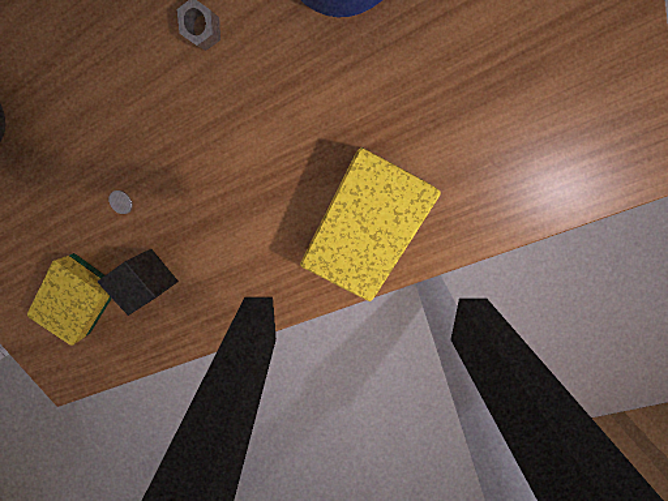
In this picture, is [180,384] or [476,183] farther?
[180,384]

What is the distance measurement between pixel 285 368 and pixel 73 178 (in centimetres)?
112.2

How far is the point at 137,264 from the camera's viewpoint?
0.916 ft

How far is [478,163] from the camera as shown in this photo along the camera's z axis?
243 millimetres

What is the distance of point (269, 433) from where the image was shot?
139.6 cm

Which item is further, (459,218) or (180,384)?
(180,384)

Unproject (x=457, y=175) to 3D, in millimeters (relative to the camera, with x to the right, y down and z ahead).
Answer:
(102, -62, 247)

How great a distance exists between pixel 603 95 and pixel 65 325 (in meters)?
0.529

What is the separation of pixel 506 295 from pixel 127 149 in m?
1.125

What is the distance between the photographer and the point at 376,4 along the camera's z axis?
21.4cm

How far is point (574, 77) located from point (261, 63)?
0.764 ft

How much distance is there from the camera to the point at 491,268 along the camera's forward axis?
1.010m

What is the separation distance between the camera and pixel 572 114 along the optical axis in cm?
22.4

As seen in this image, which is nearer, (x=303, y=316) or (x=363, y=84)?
(x=363, y=84)

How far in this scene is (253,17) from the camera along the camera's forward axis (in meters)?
0.226

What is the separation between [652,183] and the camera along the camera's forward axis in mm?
233

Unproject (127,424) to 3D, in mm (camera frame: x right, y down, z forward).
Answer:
(-1027, 865, 1487)
